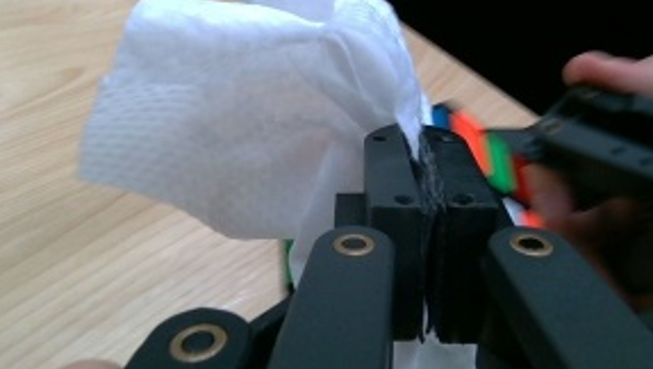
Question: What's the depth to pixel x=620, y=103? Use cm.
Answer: ~15.9 centimetres

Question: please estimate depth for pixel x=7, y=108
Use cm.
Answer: ~27.3 centimetres

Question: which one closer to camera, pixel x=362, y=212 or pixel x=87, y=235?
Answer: Pixel x=362, y=212

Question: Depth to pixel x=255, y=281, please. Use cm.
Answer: ~25.0 centimetres

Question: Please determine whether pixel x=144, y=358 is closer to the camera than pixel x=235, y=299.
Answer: Yes

